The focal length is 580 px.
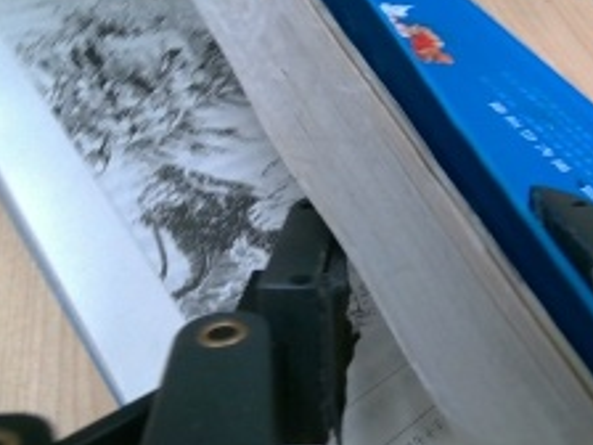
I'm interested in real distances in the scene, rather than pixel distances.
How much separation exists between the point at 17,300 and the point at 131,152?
0.166 ft

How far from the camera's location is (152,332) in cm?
15.3

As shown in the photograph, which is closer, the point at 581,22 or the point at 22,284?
the point at 22,284

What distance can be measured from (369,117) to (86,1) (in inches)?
6.66

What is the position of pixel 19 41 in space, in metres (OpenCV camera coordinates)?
(-0.091, -0.061, 0.205)

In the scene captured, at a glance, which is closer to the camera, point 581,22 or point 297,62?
point 297,62

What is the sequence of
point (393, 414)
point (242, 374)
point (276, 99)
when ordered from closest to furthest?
point (242, 374), point (276, 99), point (393, 414)

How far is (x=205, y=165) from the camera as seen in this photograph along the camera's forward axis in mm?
181

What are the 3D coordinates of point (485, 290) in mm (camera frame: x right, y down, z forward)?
(25, 9, 75)

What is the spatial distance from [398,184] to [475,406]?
0.106 ft

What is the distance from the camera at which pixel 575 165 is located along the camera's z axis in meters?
0.164

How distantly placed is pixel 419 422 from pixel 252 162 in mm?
91

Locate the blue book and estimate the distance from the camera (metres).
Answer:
(491, 86), 0.180 metres

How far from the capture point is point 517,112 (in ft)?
0.570

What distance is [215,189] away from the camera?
0.177m

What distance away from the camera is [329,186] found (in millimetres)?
88

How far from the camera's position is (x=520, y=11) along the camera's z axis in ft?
0.845

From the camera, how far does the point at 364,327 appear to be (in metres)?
0.159
